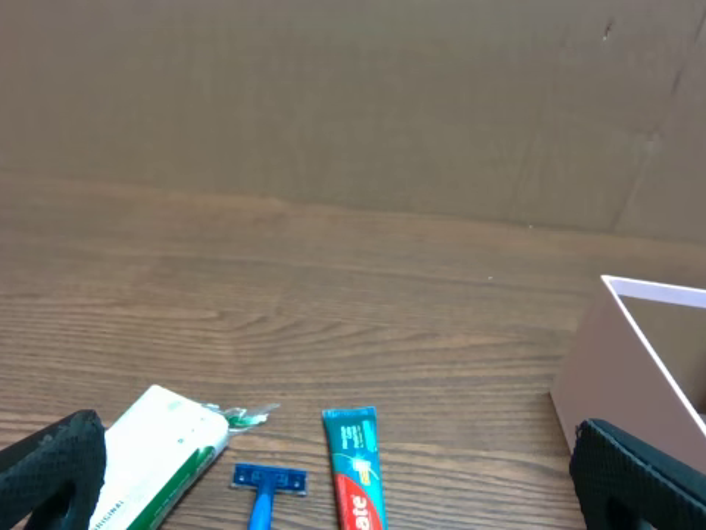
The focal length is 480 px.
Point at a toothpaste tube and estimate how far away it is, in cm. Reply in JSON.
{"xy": [349, 424], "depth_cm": 29.9}
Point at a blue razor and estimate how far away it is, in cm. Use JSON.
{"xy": [268, 479], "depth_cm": 26.0}
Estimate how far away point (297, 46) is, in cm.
51.9
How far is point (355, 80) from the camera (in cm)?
53.7
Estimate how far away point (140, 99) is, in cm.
54.9
